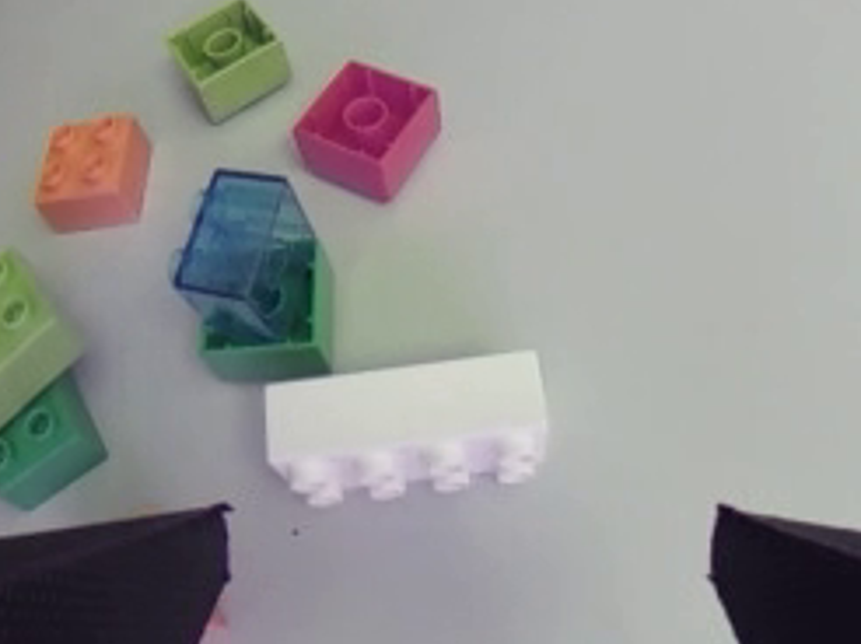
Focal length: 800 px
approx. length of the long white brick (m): 0.063
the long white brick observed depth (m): 0.174
